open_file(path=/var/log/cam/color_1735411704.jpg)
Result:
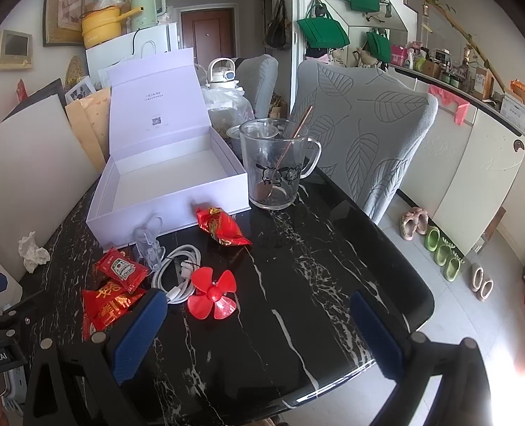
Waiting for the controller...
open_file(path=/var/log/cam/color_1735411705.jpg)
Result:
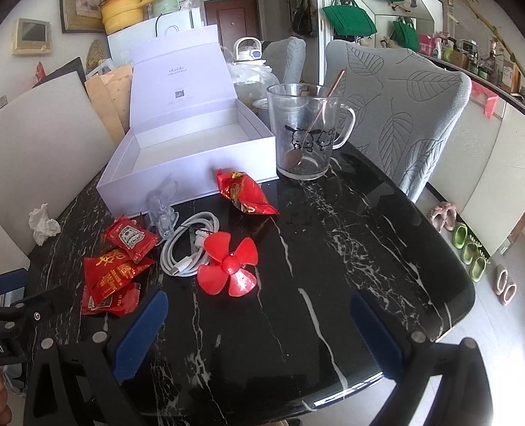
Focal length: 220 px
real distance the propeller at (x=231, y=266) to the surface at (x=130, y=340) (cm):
10.2
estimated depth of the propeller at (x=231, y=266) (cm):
16.0
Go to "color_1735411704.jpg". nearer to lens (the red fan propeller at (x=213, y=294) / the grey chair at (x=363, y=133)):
red fan propeller
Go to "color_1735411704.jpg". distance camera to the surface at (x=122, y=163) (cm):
38.0
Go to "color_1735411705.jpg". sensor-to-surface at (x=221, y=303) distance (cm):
16.4
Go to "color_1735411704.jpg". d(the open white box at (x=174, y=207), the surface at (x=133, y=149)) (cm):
23.3
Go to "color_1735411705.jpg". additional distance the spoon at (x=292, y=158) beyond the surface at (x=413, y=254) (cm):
6.9
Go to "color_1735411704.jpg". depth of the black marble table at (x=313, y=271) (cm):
23.2
